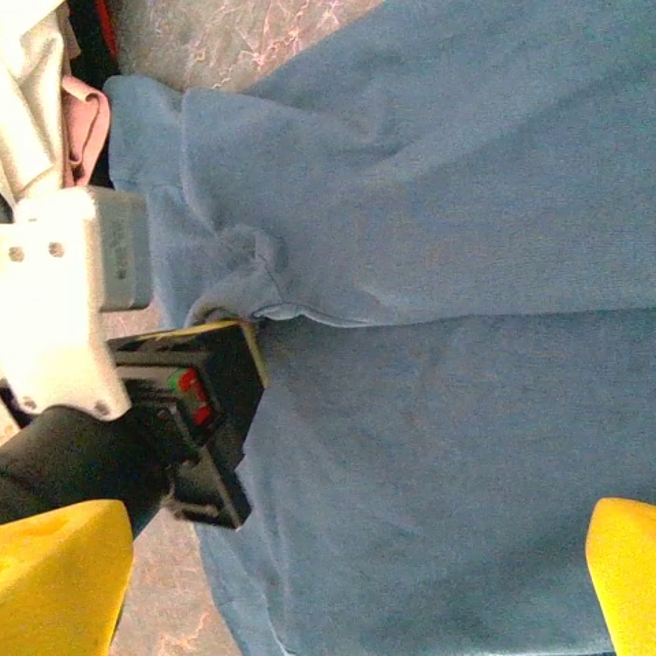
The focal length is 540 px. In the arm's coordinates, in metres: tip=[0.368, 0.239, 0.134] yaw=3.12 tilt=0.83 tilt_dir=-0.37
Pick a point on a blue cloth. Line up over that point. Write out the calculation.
Blue cloth: pixel (537, 190)
Where the gripper would land: (611, 384)
Error right in the image ≈ -0.029 m
Error up in the image ≈ 0.061 m
Image right, in the arm's axes = (cos(yaw), sin(yaw)) = (cos(3.12), sin(3.12)) = (-1.000, 0.022)
Image up, in the arm's axes = (-sin(yaw), cos(yaw)) = (-0.022, -1.000)
Move = error right × image right + error up × image up = -0.029 × (-1.000, 0.022) + 0.061 × (-0.022, -1.000) = (0.028, -0.062) m
Target = tip + move = (0.368, 0.239) + (0.028, -0.062) = (0.396, 0.177) m
Length of the move = √(0.028² + (-0.062)²) = 0.068 m
Lined up before the move (within 0.02 m)? 0.068 ≥ 0.02, so no
